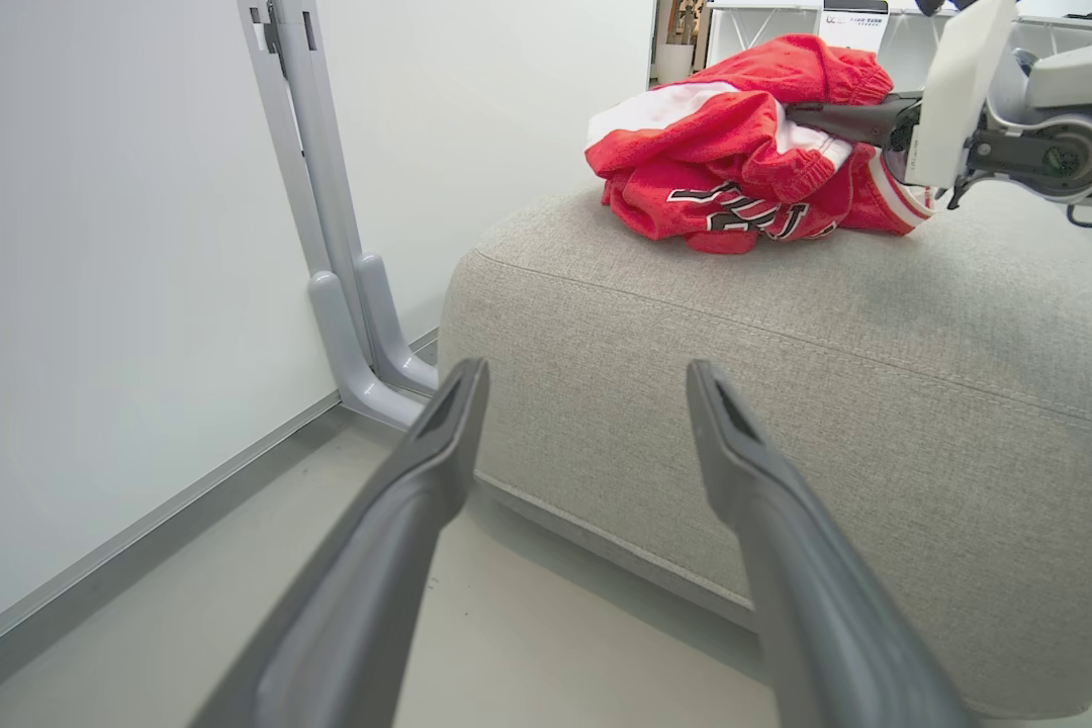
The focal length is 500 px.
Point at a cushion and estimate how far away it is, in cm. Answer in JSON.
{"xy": [965, 385], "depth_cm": 25.9}
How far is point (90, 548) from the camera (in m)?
0.41
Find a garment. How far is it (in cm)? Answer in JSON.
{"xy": [722, 175], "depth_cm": 31.5}
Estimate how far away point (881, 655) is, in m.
0.05
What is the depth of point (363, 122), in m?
0.55
